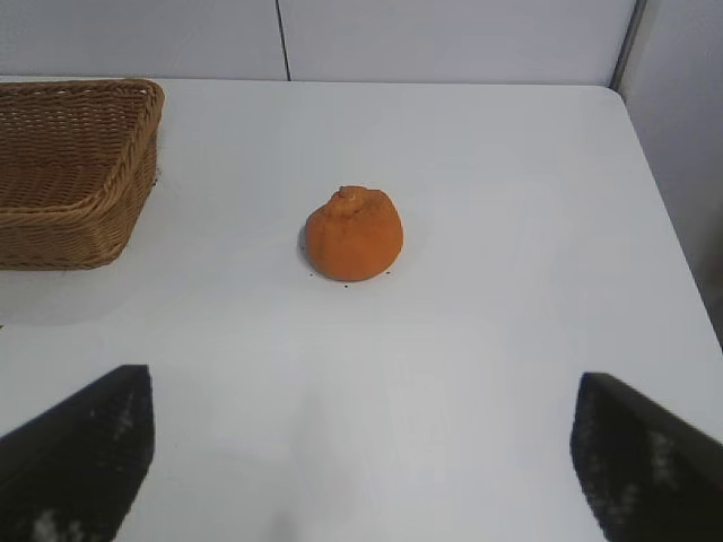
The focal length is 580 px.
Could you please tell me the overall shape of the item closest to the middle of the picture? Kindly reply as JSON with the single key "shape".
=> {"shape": "roughly round"}
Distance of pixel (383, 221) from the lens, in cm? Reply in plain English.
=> I'd say 47.7 cm.
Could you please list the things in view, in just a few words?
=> Orange rounded object, brown basket, white surface, dark gripper fingers
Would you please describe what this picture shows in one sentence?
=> A rounded orange object with a small bump on top sits on a white surface, with a brown woven basket to the left and two dark gripper fingers at the lower edges.
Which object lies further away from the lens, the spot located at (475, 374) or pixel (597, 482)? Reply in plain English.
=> I'd go with the spot located at (475, 374).
